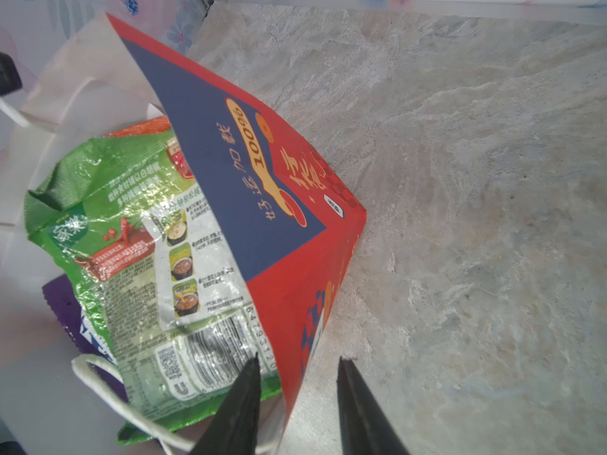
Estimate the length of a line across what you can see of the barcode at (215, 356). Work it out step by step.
Physical size ≈ 3.0 cm
Edge pixels: (193, 367), (249, 341)
Apparent size = √((249 − 193)² + (367 − 341)²) = 62 px
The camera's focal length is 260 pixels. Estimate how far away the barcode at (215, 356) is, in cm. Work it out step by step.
Depth = focal length × physical size ÷ apparent size = 260 × 3.0 ÷ 62 = 12.6 cm
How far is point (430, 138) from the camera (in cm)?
31.7
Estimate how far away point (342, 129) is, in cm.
36.1
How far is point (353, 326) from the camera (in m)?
0.297
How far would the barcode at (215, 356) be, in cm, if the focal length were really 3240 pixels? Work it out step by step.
Depth = focal length × physical size ÷ apparent size = 3240 × 3.0 ÷ 62 = 156.8 cm
